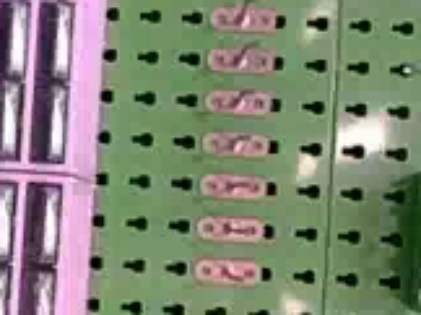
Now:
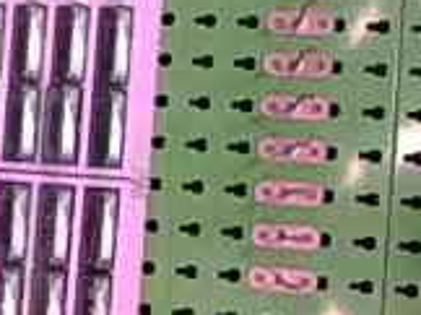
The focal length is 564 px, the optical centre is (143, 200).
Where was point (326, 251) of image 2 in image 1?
[269, 242]
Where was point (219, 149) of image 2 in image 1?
[165, 144]
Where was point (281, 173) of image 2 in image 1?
[226, 167]
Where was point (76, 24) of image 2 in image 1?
[16, 19]
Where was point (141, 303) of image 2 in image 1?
[89, 298]
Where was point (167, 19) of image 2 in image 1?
[112, 15]
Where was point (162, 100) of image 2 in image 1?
[107, 95]
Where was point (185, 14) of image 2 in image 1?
[130, 10]
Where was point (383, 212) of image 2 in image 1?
[323, 204]
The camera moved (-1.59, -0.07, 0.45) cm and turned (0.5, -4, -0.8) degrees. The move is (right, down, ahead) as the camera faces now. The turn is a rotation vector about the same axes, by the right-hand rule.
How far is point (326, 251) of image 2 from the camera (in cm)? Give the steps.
Same point in image 1: (269, 242)
Lens distortion: small
Without the rotation = (269, 242) rotated by (-0.5, 4, 0.8) degrees = (311, 250)
Shift in x = 311 − 326 = -15 px
Pixels from centre = 311 − 143 = 168 px
Depth = (focal length × move right − pixels from centre × move ahead) ÷ shift = (564 × (-1.59) − 168 × 0.45) ÷ (-15) = (-896.76 − 75.6) ÷ (-15) = -972.36 ÷ (-15) = 64.8 cm
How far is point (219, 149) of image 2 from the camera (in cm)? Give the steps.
Same point in image 1: (165, 144)
Lens distortion: small
Without the rotation = (165, 144) rotated by (-0.5, 4, 0.8) degrees = (205, 149)
Shift in x = 205 − 219 = -14 px
Pixels from centre = 205 − 143 = 62 px
Depth = (focal length × move right − pixels from centre × move ahead) ÷ shift = (564 × (-1.59) − 62 × 0.45) ÷ (-14) = (-896.76 − 27.9) ÷ (-14) = -924.66 ÷ (-14) = 66.0 cm
